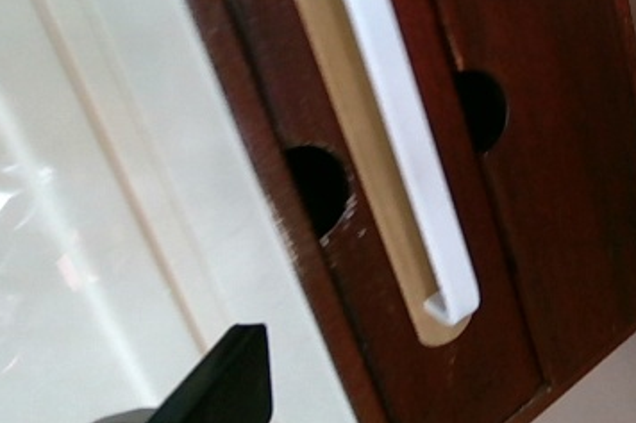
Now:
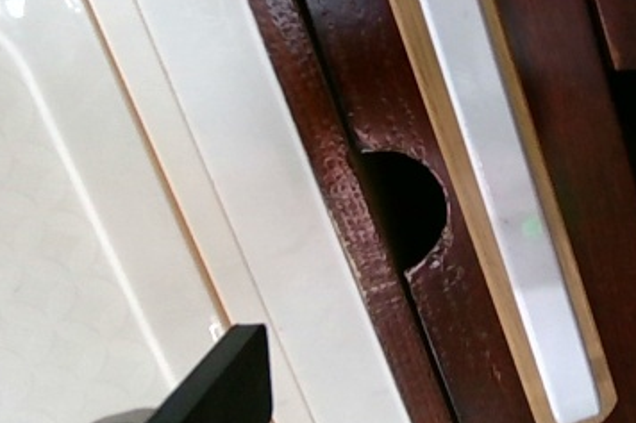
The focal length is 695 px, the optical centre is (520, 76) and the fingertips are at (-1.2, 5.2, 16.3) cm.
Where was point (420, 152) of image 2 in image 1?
[329, 143]
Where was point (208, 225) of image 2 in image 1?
[164, 223]
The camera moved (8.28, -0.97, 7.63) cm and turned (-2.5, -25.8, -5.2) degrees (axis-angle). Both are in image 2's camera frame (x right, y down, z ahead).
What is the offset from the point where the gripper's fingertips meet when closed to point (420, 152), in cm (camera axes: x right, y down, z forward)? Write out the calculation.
Same point in image 1: (329, 143)
Lens distortion: small
With the camera's turn undone = (329, 143) rotated by (2.5, 25.8, 5.2) degrees = (644, 108)
Shift in x = 644 - 420 = 224 px
Pixels from centre = 644 - 520 = 124 px
Depth = (focal length * move right - pixels from centre * move ahead) / shift = (695 * 8.28 - 124 * 7.63) / 224 = (5754.6 - 946.12) / 224 = 4808.48 / 224 = 21.5 cm
Right of the camera = (x - centre x) * depth / focal length = (420 - 520) * 21.5 / 695 = -3.1 cm
Down from the camera = (y - centre y) * depth / focal length = (152 - 76) * 21.5 / 695 = 2.4 cm
Offset = (right, down, depth) - fingertips = (-3.1, 2.4, 21.5) - (-1.2, 5.2, 16.3) = (-1.9, -2.8, 5.2) cm
Would closing now pinch that exact spot? no
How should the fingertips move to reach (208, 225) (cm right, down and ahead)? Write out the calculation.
Same point in image 1: (164, 223)
Lens distortion: small
With the camera's turn undone = (164, 223) rotated by (2.5, 25.8, 5.2) degrees = (496, 161)
Shift in x = 496 - 208 = 288 px
Pixels from centre = 496 - 520 = -24 px
Depth = (focal length * move right - pixels from centre * move ahead) / shift = (695 * 8.28 - (-24) * 7.63) / 288 = (5754.6 - (-183.12)) / 288 = 5937.72 / 288 = 20.6 cm
Right of the camera = (x - centre x) * depth / focal length = (208 - 520) * 20.6 / 695 = -9.2 cm
Down from the camera = (y - centre y) * depth / focal length = (225 - 76) * 20.6 / 695 = 4.4 cm
Offset = (right, down, depth) - fingertips = (-9.2, 4.4, 20.6) - (-1.2, 5.2, 16.3) = (-8.0, -0.8, 4.3) cm
Would closing now pinch that exact spot? no
